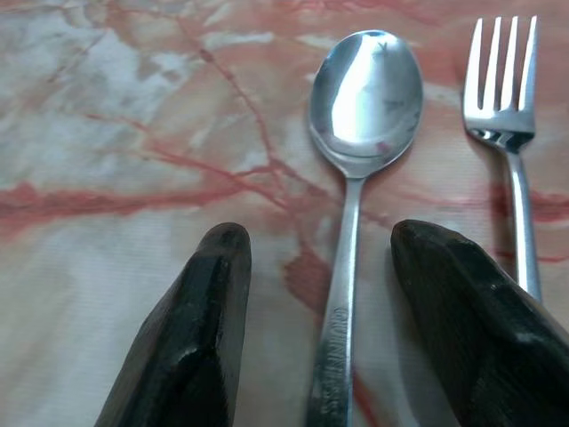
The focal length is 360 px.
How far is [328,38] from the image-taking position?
6.35 inches

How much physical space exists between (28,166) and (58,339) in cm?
7.8

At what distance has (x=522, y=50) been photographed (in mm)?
136

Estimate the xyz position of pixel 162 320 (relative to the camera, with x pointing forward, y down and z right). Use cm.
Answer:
(6.3, 1.9, -2.1)

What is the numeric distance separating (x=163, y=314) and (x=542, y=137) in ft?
0.42

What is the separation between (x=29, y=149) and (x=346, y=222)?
0.14 metres

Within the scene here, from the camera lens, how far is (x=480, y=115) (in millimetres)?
124

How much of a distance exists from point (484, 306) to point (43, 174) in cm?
15.5

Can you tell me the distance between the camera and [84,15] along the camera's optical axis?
201mm

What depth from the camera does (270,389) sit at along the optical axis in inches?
3.53

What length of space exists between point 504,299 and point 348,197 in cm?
5.8

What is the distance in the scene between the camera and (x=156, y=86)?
16.0 cm

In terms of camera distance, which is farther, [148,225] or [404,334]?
[148,225]

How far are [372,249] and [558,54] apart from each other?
0.11 meters

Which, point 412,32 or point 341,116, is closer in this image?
point 341,116

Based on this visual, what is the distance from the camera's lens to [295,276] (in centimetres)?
10.5

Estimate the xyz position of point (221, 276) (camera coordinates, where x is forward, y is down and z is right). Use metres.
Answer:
(0.075, 0.013, -0.013)

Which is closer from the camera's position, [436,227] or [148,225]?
[436,227]

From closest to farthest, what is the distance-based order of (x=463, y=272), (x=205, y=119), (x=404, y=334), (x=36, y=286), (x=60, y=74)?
(x=463, y=272) → (x=404, y=334) → (x=36, y=286) → (x=205, y=119) → (x=60, y=74)

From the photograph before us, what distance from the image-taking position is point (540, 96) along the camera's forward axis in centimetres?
12.6

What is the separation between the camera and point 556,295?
92mm

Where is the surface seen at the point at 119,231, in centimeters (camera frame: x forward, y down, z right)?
(12.2, 0.6, -5.5)

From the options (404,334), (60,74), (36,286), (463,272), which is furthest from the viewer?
(60,74)
